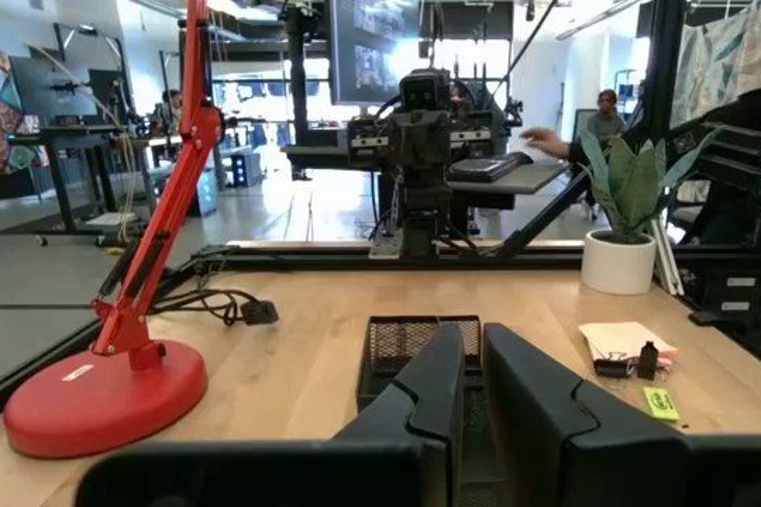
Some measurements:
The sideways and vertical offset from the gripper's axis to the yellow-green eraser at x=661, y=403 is 7.7 in to the right and 7.8 in down.
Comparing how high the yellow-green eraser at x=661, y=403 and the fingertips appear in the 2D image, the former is lower.
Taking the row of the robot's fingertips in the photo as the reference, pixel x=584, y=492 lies below it.
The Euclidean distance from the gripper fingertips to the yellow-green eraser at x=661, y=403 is 14.4 in.
